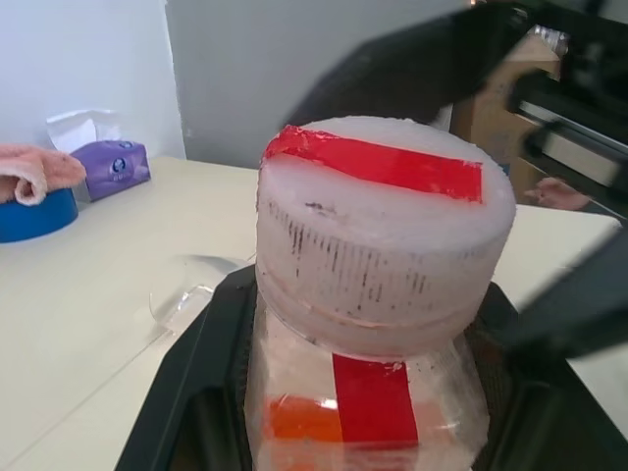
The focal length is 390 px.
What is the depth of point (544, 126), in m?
0.104
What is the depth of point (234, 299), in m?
0.071
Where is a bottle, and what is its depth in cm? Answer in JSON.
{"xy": [378, 260], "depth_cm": 5.0}
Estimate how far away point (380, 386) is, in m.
0.061
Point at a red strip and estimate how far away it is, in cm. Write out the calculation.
Location: (365, 161)
Endpoints: (270, 141), (481, 183)
Span in pixels = √((481 − 270)² + (183 − 141)²) = 215 px
Actual span ≈ 3.5 cm
Distance = focal length × actual span / span in pixels = 390 × 3.5 / 215 = 6.3 cm
